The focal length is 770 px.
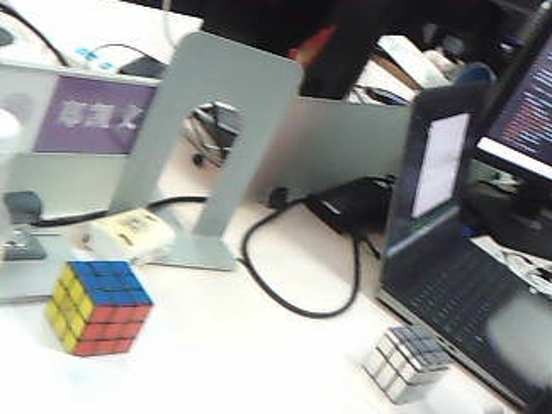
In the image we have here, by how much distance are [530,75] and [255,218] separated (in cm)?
54.2

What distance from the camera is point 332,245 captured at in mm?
1054

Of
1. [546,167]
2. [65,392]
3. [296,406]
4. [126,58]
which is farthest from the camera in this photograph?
[546,167]

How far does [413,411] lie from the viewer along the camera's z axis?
0.805m

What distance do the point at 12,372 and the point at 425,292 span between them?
1.952 ft

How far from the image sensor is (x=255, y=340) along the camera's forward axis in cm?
77.6

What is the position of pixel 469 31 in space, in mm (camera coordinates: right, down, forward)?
(365, -331, 1463)

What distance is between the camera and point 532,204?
1.626 meters

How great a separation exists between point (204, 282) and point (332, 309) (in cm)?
16.9

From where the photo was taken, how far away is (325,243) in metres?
1.042

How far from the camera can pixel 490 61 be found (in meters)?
1.557

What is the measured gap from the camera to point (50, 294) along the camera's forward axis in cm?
67.8

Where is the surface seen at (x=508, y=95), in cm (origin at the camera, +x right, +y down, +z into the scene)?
(37.7, -18.0, 124.9)

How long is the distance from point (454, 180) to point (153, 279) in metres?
0.581

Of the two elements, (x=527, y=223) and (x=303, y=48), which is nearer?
(x=303, y=48)

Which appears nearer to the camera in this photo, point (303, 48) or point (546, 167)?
point (303, 48)

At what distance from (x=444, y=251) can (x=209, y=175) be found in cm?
38.5

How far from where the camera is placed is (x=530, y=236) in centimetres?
150.5

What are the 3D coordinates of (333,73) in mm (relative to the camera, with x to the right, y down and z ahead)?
(88, -202, 1175)

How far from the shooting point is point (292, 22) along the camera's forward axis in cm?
114.5

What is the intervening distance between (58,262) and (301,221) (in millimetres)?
421

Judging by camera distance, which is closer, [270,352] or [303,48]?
[270,352]

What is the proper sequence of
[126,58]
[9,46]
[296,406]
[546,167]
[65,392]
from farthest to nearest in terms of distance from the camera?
[546,167] > [126,58] > [9,46] > [296,406] > [65,392]
